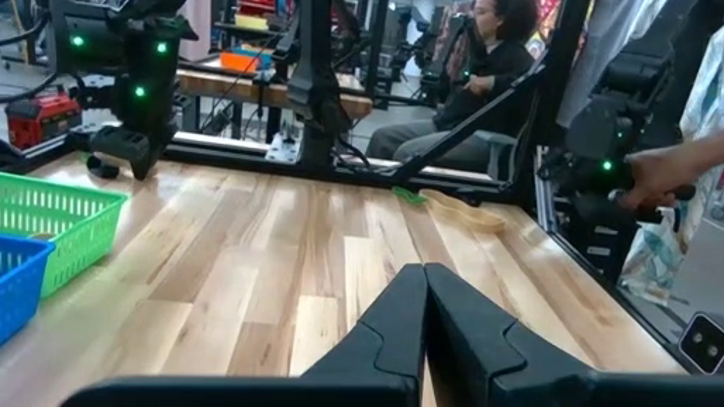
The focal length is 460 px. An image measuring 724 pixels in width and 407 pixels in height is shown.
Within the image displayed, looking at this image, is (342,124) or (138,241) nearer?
(138,241)

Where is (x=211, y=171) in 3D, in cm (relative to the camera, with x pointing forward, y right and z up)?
(72.2, -23.2, 5.0)

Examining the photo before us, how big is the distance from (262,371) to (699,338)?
408 mm

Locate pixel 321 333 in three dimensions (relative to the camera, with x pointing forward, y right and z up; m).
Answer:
(0.386, -0.033, -0.109)

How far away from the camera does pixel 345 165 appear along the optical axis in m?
0.77

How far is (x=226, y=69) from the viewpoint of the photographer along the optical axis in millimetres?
1908

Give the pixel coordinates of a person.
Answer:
[489, 34]

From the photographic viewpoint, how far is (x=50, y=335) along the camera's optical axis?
0.34m

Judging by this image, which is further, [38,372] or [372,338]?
[38,372]

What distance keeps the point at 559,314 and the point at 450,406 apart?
442 millimetres

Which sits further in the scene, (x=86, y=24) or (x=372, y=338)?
(x=86, y=24)

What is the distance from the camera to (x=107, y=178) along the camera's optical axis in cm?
63.5

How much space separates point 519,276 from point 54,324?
46.1 centimetres

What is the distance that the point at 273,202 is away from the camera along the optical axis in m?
0.64

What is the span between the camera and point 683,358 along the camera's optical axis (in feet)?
1.37

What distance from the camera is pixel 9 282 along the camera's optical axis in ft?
0.99

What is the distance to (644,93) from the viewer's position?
1.677 ft

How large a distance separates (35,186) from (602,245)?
2.806ft
